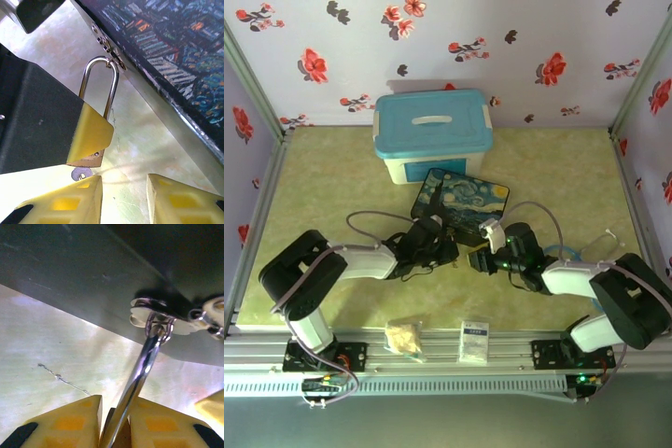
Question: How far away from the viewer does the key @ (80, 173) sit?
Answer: About 15.8 cm.

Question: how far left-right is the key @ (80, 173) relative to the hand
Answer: Left 3.7 cm.

